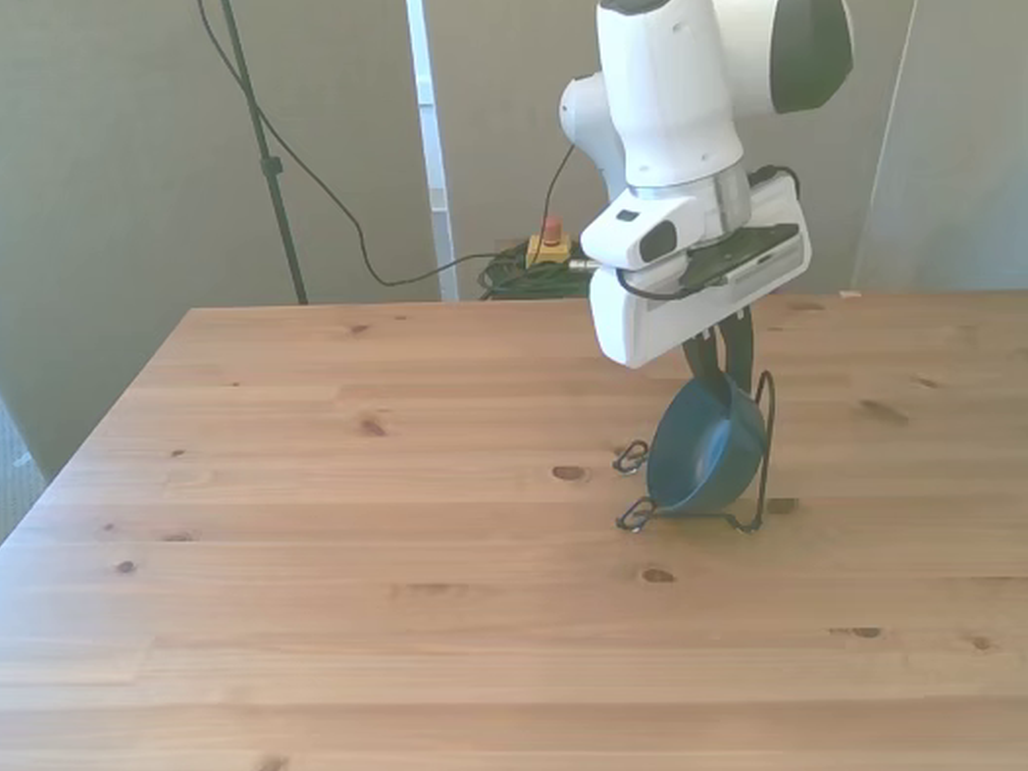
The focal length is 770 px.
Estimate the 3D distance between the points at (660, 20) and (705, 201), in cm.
12.3
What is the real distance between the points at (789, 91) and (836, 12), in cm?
5.9
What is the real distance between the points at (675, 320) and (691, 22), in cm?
20.9
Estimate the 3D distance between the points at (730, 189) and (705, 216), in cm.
2.6
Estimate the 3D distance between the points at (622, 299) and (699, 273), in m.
0.077
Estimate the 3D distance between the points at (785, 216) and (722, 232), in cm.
9.0
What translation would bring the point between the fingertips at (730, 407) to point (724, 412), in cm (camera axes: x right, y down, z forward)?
-1.0, 0.4, -1.8
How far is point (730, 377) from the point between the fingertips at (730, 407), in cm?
2.6
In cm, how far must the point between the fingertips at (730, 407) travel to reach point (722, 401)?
2.7
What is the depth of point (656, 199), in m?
0.548
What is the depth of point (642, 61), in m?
0.502
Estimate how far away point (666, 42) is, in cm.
49.4
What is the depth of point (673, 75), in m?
0.502
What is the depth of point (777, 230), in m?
0.615
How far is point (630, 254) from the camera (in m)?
0.533
